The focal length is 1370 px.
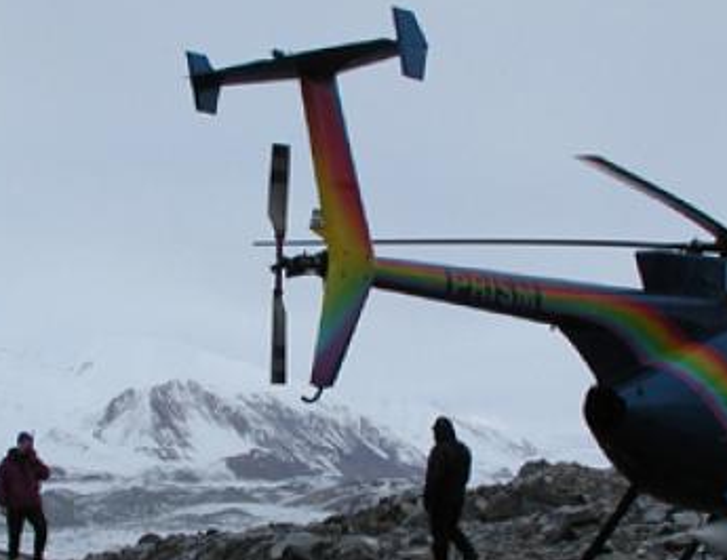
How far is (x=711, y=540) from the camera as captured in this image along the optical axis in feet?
33.1

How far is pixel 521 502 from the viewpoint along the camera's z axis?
18732mm

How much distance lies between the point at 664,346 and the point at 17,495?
10.4 meters

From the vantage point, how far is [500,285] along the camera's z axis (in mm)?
10117

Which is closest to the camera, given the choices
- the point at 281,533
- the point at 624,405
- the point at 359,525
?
the point at 624,405

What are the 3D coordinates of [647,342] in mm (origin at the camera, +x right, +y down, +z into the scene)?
(2174, 482, 10528)

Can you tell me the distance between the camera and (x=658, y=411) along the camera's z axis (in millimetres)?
10170

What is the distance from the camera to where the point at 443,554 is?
13.1 metres

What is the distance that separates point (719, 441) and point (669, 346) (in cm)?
83

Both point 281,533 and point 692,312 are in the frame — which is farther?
point 281,533

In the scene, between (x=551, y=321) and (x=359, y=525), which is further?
(x=359, y=525)

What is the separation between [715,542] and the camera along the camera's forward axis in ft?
33.0

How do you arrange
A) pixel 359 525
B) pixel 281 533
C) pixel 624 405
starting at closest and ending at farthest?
pixel 624 405
pixel 281 533
pixel 359 525

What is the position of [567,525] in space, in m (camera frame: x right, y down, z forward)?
(2.37, 2.85, 15.76)

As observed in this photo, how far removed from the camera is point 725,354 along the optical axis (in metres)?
10.5

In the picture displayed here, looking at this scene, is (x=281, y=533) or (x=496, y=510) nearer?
(x=281, y=533)

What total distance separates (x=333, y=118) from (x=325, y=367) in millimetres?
2053

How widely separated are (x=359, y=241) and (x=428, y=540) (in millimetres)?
7694

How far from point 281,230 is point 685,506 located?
376 centimetres

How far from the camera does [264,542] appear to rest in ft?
44.7

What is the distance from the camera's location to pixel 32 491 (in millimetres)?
17997

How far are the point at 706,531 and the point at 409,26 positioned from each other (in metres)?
4.29

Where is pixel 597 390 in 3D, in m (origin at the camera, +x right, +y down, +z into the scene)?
(1.81, 0.86, 10.60)
